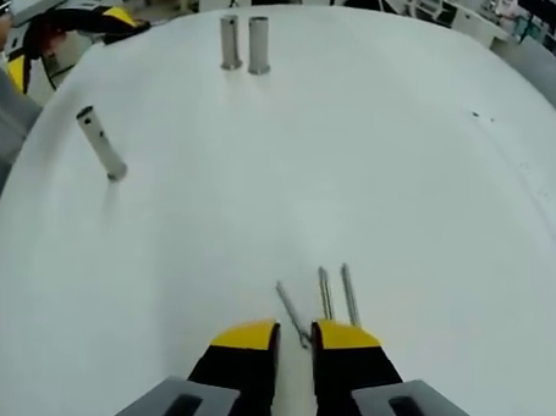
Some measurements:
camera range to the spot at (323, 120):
212mm
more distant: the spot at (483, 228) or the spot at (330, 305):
the spot at (483, 228)
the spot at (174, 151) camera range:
188mm
